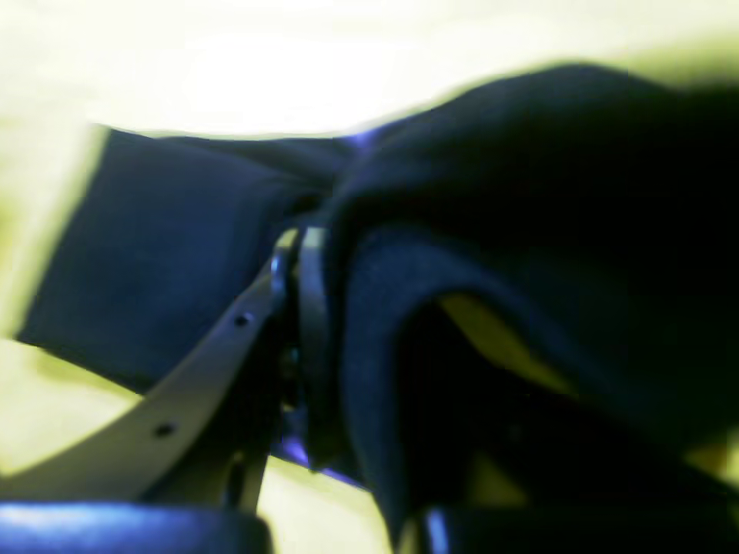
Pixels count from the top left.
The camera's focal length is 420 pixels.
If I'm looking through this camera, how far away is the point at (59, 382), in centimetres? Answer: approximately 26.3 centimetres
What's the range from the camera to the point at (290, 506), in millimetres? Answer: approximately 215 millimetres
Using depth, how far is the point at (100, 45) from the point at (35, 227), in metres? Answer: approximately 0.177 metres
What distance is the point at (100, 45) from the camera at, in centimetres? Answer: approximately 35.6 centimetres
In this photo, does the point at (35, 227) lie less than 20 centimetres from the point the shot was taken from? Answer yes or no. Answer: no
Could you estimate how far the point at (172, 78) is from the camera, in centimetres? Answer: approximately 32.5 centimetres
